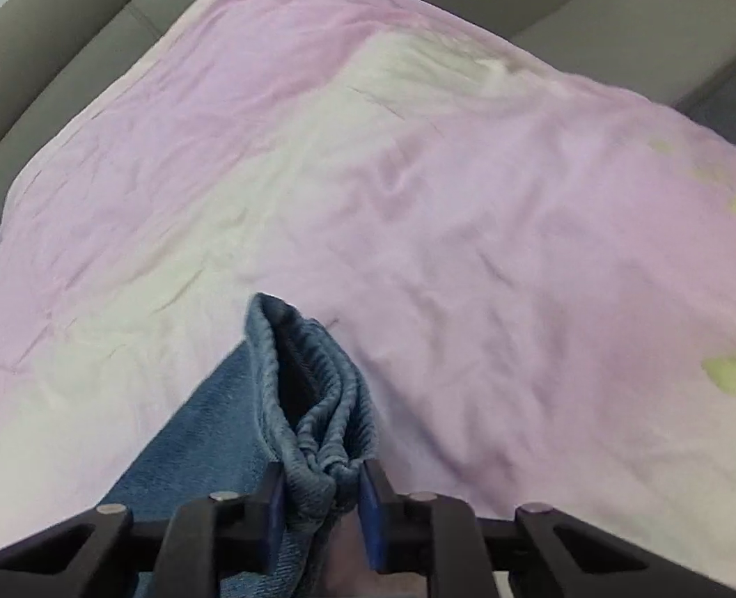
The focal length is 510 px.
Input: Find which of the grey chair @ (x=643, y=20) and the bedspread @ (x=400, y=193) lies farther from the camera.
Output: The grey chair, it's more distant.
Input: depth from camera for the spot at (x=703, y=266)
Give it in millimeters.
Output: Its depth is about 188 mm.
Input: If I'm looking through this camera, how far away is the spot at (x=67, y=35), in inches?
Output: Roughly 32.5 in from the viewpoint.
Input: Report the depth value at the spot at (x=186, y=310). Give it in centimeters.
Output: Looks like 42.6 cm.
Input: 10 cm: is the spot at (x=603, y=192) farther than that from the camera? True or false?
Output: True.
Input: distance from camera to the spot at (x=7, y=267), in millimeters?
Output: The spot at (x=7, y=267) sits about 717 mm away.
